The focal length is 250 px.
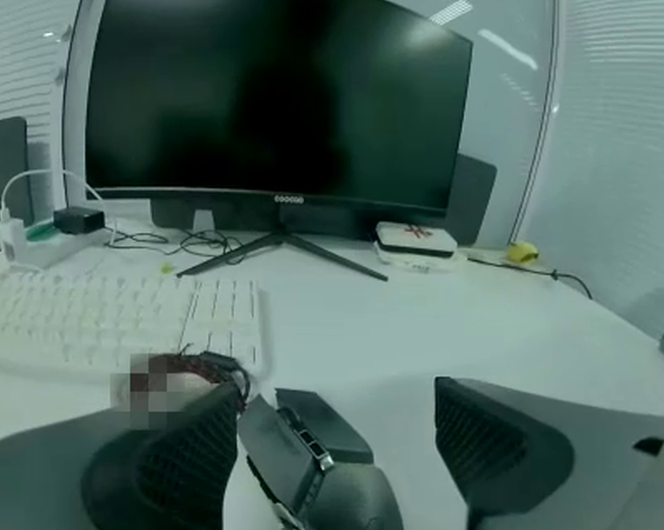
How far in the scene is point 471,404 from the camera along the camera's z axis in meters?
0.062

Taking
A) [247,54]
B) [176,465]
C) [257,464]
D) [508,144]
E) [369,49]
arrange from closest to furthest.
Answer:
[176,465] → [257,464] → [247,54] → [369,49] → [508,144]

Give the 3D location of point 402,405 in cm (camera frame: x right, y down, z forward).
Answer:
(6.0, 12.2, 19.6)

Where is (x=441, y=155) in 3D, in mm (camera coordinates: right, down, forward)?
(203, -205, 425)

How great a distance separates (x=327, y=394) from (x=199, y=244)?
36.1cm

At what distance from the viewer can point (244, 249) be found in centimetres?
41.0

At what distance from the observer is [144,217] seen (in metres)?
0.445

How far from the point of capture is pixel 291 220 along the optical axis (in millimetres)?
505

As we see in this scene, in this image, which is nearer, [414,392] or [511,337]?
[414,392]

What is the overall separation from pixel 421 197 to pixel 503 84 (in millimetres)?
502

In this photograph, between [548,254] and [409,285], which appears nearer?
[409,285]

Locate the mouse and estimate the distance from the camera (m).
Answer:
(321, 484), 0.101 m

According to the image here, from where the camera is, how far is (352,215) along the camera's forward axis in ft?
1.721

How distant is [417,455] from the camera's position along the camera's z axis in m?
0.154

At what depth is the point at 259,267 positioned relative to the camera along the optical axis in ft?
1.300

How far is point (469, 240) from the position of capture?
0.662m

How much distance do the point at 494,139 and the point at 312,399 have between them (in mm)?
788

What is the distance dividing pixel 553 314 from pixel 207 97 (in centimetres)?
68.8
